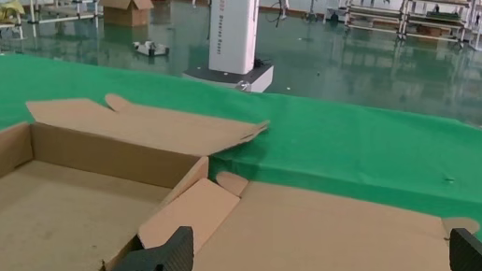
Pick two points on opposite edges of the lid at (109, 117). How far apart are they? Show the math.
True span ≈ 32.2 cm
Opposite edges: (29, 102), (242, 142)
Span in pixels = sqrt((242 - 29)^2 + (142 - 102)^2) = 217 px
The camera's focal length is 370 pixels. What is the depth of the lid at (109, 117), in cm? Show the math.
Distance = focal length * true span / span in pixels = 370 * 32.2 / 217 = 54.9 cm
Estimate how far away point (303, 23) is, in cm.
634.8
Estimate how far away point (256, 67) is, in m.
2.951
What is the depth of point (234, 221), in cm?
39.3
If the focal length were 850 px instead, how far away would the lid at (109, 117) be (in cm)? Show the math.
Distance = focal length * true span / span in pixels = 850 * 32.2 / 217 = 126.1 cm
